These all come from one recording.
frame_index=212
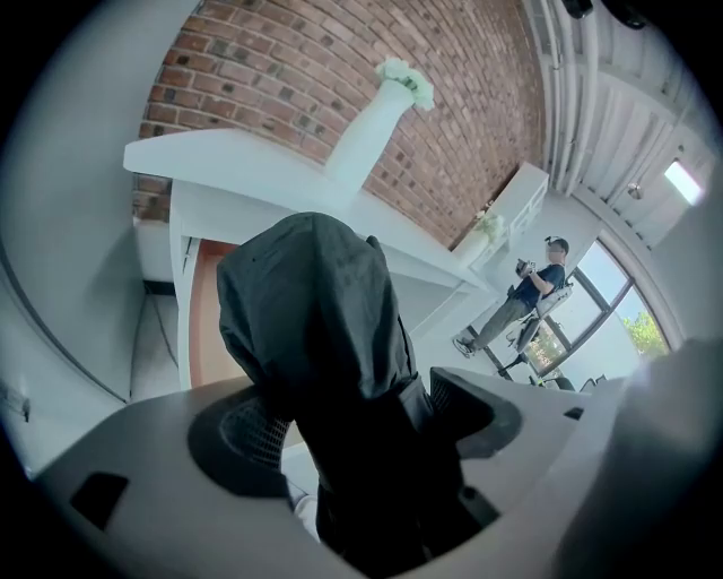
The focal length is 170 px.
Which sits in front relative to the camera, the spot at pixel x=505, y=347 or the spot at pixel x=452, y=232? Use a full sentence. Comparing the spot at pixel x=505, y=347 with the spot at pixel x=452, y=232, the nearer to the camera is the spot at pixel x=452, y=232.
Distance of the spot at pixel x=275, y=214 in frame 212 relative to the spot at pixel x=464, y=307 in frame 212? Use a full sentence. Measured point to point, the spot at pixel x=464, y=307 in frame 212 and the spot at pixel x=275, y=214 in frame 212 are 188 centimeters apart.
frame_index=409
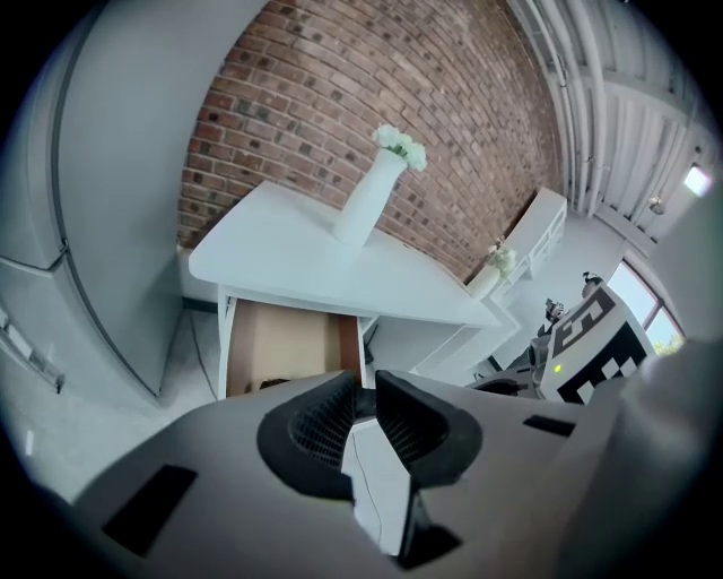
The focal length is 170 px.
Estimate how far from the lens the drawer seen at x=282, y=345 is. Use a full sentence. The z-distance from the camera to the drawer seen at x=282, y=345 is 38 centimeters.
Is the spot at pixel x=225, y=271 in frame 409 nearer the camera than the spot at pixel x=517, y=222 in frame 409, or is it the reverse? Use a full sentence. Weighing the spot at pixel x=225, y=271 in frame 409 against the spot at pixel x=517, y=222 in frame 409 for camera distance, the nearer is the spot at pixel x=225, y=271 in frame 409.
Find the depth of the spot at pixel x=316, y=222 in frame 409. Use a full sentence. The range from the camera to the spot at pixel x=316, y=222 in frame 409 is 44 centimeters.
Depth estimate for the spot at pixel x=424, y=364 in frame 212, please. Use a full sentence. Measured from the camera, the spot at pixel x=424, y=364 in frame 212 is 139 centimeters away.
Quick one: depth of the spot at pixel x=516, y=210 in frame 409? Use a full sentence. The spot at pixel x=516, y=210 in frame 409 has a depth from the camera of 124 centimeters.
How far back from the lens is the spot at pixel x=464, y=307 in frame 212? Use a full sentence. The distance between the lens and the spot at pixel x=464, y=307 in frame 212 is 163 centimeters.
